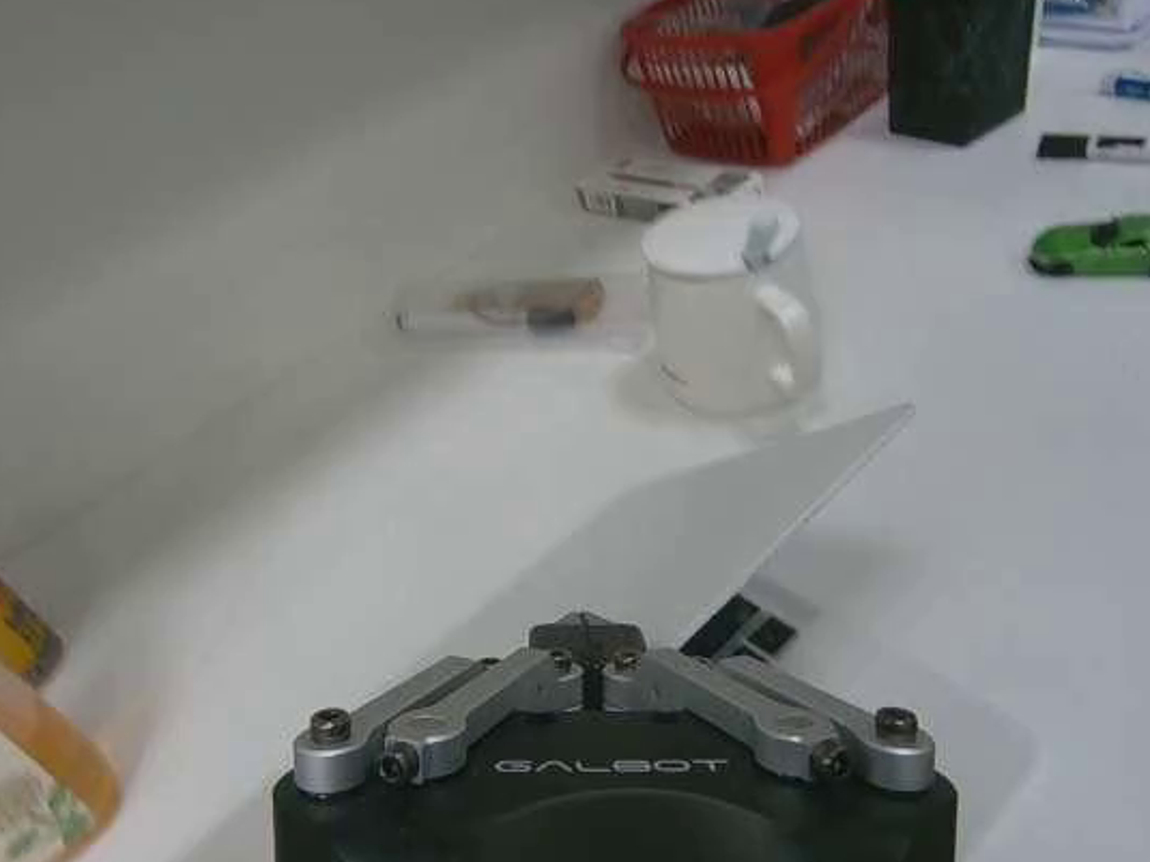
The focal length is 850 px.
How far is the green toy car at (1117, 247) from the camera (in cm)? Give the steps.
Physical size ≈ 3.6 cm
Edge pixels: (1117, 216), (1117, 276)
Apparent size = 276 - 216 = 60 px
Distance from the camera = focal length · physical size / apparent size = 850 · 3.6 / 60 = 51.0 cm
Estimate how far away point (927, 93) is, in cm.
63.9
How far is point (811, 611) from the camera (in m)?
0.371
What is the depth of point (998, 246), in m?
0.536
